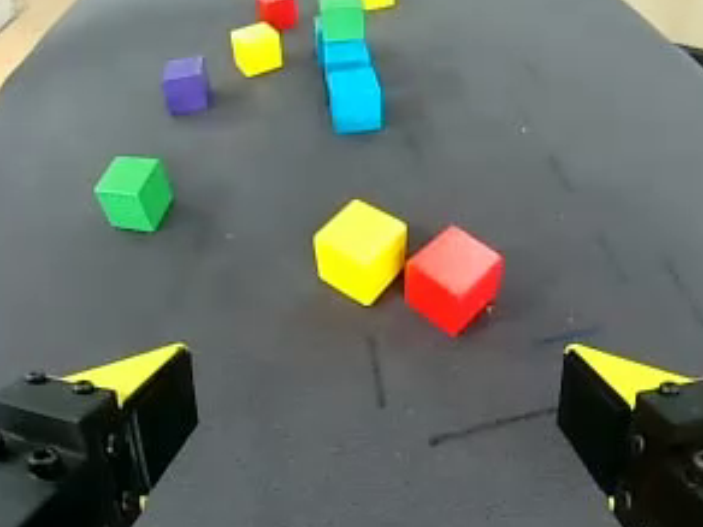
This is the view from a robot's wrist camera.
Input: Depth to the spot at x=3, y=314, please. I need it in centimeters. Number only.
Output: 23.5
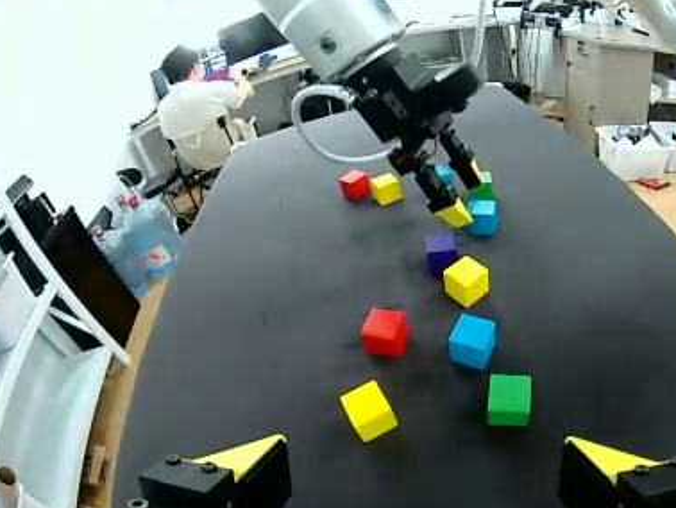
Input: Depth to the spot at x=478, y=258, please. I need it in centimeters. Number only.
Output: 38.2
